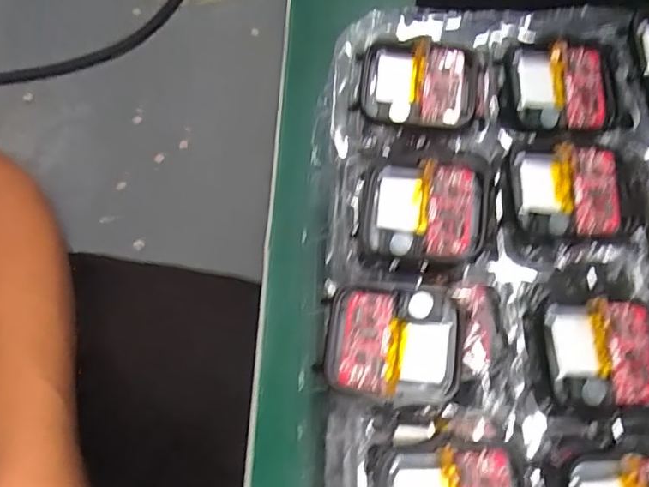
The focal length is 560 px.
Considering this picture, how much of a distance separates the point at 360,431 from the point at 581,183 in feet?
0.369

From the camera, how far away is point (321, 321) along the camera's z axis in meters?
0.215

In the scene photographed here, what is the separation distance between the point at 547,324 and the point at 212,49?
3.375ft

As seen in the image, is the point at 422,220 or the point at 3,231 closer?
the point at 422,220

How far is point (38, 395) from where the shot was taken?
0.890 feet

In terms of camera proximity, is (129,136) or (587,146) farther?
(129,136)

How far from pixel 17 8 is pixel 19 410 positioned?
1221 millimetres

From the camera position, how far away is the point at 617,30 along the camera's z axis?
21.1 cm

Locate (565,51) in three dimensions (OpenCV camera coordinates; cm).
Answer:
(9.1, -7.2, 20.7)

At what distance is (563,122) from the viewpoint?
0.669ft

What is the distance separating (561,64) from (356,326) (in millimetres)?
127

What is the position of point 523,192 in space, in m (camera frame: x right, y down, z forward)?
(0.069, -0.018, 0.191)

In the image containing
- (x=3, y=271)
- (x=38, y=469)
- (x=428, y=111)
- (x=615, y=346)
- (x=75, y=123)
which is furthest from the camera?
(x=75, y=123)

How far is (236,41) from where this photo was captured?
1.057m

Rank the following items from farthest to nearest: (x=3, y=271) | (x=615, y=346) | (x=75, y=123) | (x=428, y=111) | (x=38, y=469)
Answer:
(x=75, y=123)
(x=3, y=271)
(x=38, y=469)
(x=428, y=111)
(x=615, y=346)

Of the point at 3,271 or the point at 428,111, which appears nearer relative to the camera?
the point at 428,111

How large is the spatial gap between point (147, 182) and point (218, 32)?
0.315 metres

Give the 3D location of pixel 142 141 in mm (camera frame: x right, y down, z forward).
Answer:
(-327, -183, 1036)

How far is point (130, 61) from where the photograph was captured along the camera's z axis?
43.02 inches

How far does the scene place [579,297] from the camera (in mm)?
180

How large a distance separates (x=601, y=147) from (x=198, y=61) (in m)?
1.002

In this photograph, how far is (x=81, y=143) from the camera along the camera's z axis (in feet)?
3.342

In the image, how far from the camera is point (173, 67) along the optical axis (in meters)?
1.087
